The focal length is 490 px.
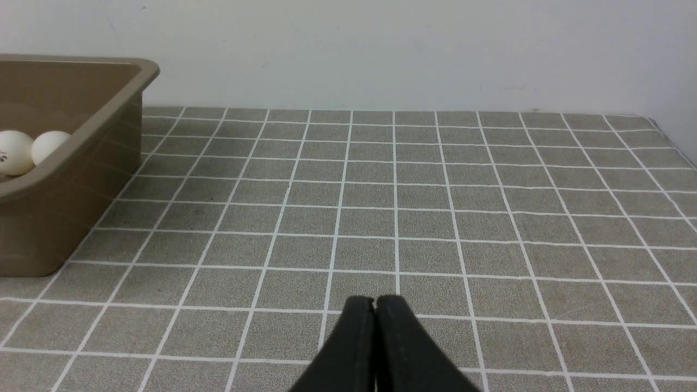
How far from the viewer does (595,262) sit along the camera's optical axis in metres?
0.37

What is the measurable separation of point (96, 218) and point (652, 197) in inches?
18.54

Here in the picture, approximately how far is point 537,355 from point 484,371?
3.6cm

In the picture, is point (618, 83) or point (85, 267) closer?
point (85, 267)

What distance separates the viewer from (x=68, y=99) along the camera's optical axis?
0.44 meters

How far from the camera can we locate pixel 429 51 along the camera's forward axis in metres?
0.54

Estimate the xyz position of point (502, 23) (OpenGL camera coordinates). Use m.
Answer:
(0.151, 0.191, -0.520)

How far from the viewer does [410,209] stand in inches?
16.53

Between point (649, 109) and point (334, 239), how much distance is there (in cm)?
43.0

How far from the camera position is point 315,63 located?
0.55 meters

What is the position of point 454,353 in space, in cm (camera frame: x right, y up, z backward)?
(5.8, -9.0, -29.9)

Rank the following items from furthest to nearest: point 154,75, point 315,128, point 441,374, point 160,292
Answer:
point 315,128, point 154,75, point 160,292, point 441,374

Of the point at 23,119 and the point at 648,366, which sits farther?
the point at 23,119

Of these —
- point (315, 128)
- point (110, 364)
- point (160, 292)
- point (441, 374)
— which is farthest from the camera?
point (315, 128)

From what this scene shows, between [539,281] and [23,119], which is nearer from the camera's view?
[539,281]

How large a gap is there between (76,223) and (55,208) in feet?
0.12

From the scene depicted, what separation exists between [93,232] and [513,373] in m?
0.32

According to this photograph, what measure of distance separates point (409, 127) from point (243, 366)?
0.34 metres

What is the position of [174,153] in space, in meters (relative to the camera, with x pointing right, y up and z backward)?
(-0.183, 0.051, -0.490)

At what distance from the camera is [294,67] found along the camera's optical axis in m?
0.55

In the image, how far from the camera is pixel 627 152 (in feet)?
1.67

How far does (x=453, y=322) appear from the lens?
31.9 centimetres

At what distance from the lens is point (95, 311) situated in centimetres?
32.2
